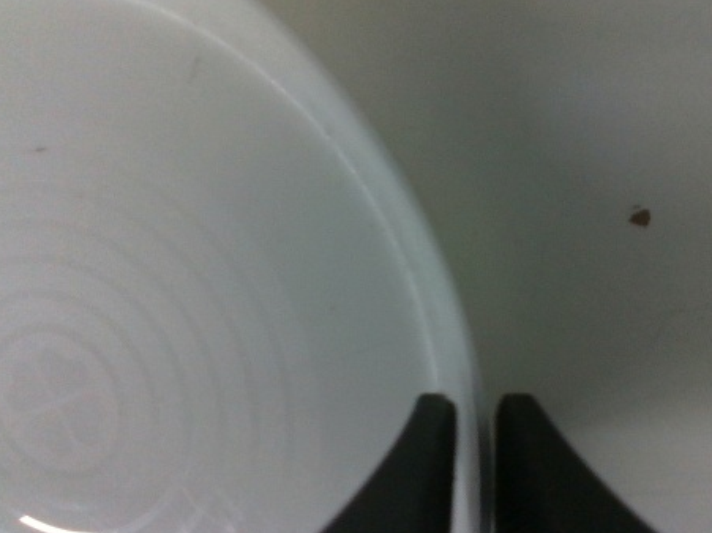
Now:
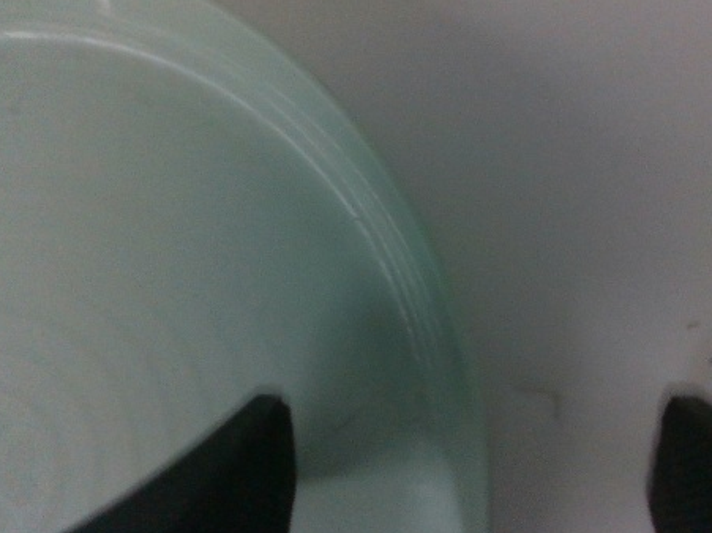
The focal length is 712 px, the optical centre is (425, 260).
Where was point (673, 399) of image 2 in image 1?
on the gripper
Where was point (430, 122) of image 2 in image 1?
out of view
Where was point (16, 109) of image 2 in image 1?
out of view
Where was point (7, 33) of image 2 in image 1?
out of view
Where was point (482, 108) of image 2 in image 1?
out of view
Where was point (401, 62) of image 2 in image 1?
out of view
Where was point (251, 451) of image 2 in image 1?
on the gripper
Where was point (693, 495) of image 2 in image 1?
on the gripper
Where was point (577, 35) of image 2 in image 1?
out of view
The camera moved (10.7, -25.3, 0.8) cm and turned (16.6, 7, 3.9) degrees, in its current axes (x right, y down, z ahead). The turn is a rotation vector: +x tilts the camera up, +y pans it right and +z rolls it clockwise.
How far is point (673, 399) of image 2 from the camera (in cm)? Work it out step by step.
Match in image 1: it moves with the camera, so can't triangulate
Depth ≈ 11.7 cm
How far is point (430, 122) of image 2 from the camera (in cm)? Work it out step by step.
Match in image 1: out of view, so can't triangulate
Depth ≈ 13.2 cm
